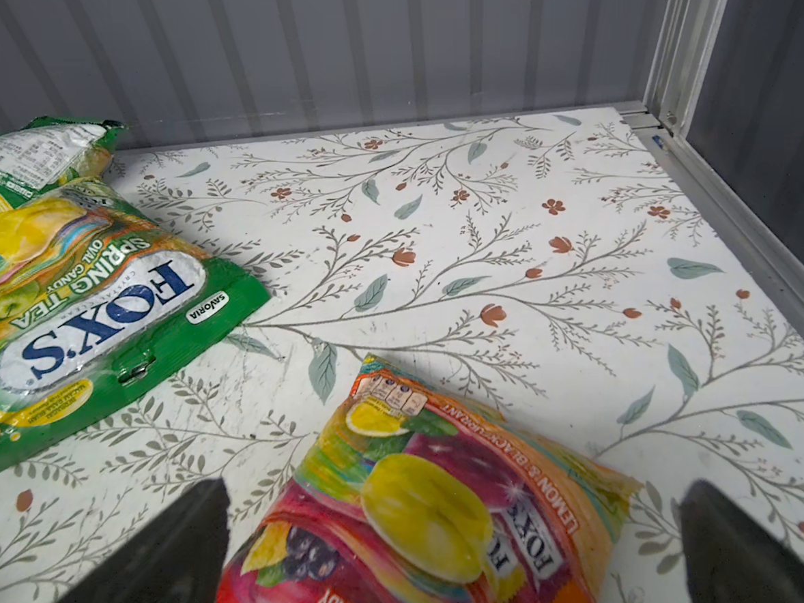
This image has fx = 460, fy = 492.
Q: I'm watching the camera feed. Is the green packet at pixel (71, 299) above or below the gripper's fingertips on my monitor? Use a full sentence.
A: The green packet at pixel (71, 299) appears above the gripper's fingertips in the camera image.
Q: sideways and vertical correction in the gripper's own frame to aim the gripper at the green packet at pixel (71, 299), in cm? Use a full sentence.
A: Aligning the claw with the green packet at pixel (71, 299) in the end effector's frame takes 20.2 cm to the left and 4.2 cm down.
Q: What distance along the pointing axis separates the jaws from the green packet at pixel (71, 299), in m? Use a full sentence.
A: The remaining forward travel before the fingers are even with the green packet at pixel (71, 299) is 0.137 m.
